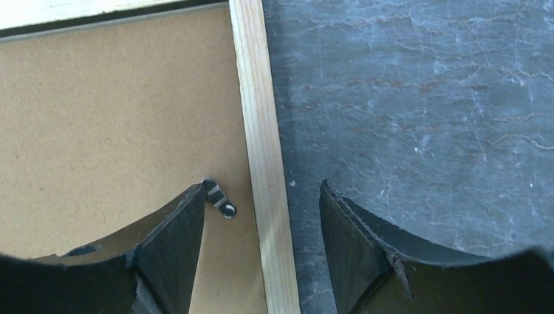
depth of the surface at <322, 143>:
16.2 cm
the surface at <24, 87> distance from viewpoint:
15.9 cm
camera depth of the surface at <22, 7>:
14.8 cm
the surface at <330, 123> camera distance:
16.2 cm
real distance the surface at <24, 87> to the surface at <147, 142>:
7.1 cm
the surface at <464, 52> observed depth:
16.1 cm
the surface at <322, 143>–the surface at <464, 52> distance:
8.4 cm
the surface at <231, 208> distance from viewpoint:
15.7 cm
